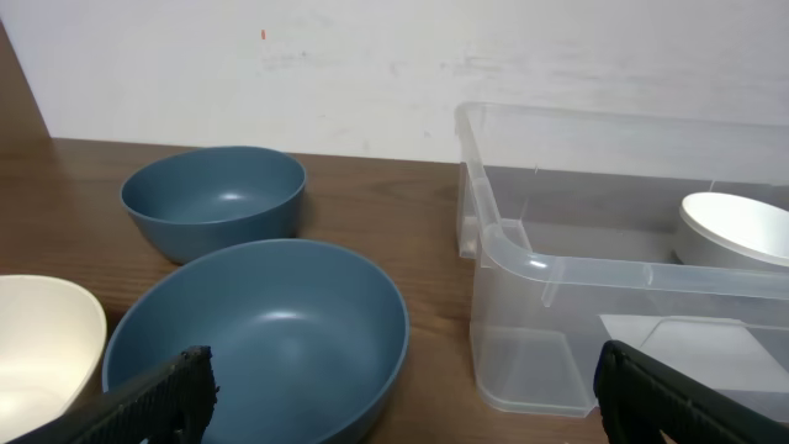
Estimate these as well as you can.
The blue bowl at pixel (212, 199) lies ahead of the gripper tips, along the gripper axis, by 35.6 cm.
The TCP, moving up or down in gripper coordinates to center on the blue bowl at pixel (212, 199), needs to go 10.7 cm down.
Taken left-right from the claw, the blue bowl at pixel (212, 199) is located 21.5 cm left.
